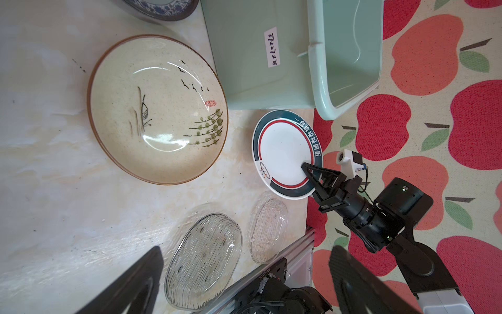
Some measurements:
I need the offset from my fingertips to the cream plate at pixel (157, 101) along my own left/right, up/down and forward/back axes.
Left 12.1 cm, up 3.9 cm, forward 18.7 cm.
